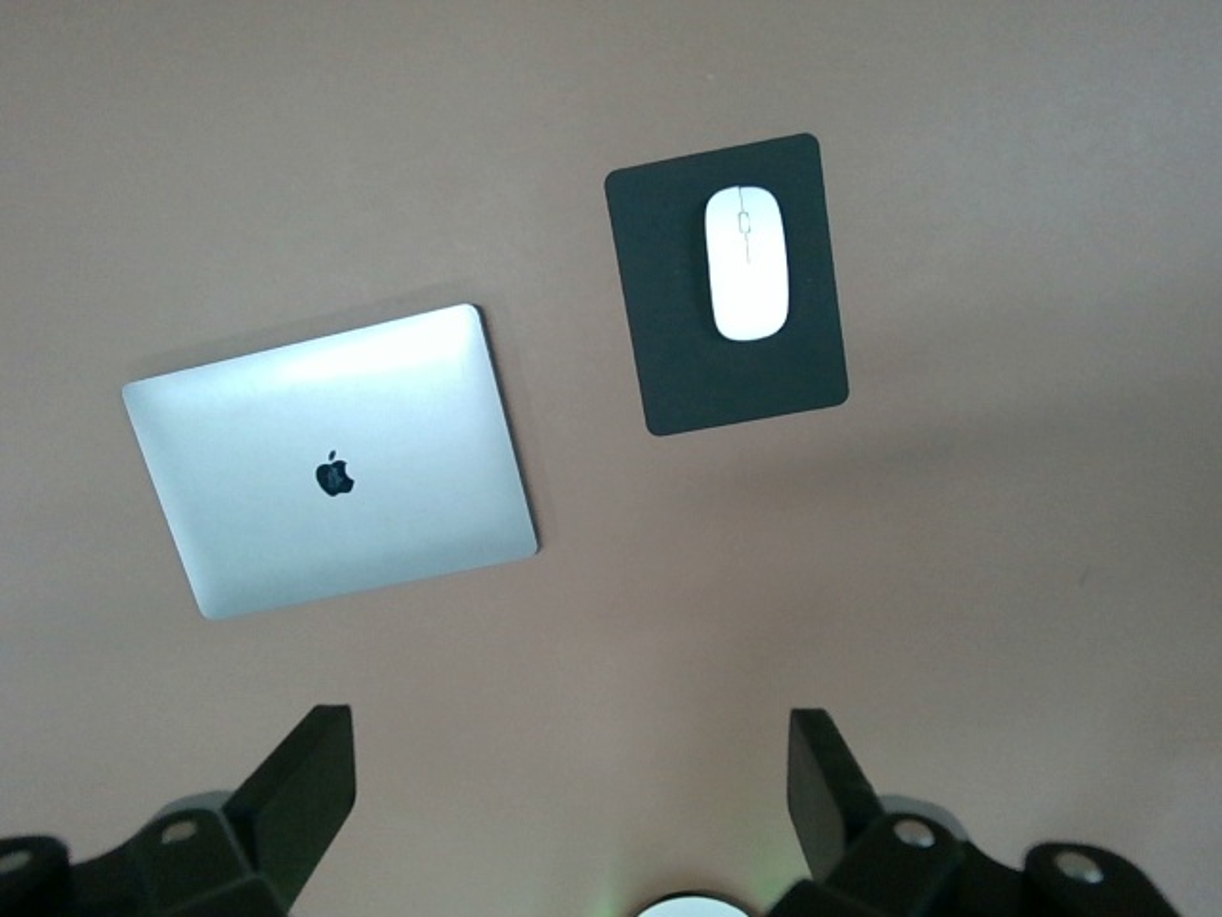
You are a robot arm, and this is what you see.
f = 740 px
Operator: Which way, right or left in the camera's view, would the dark apple-shaped logo at x=333, y=476 move if kicked on the side turned toward the mouse at x=745, y=230?
Robot: Left
Operator: Which way should I slide the crop box to centre the dark apple-shaped logo at x=333, y=476, left or right?
Robot: Left
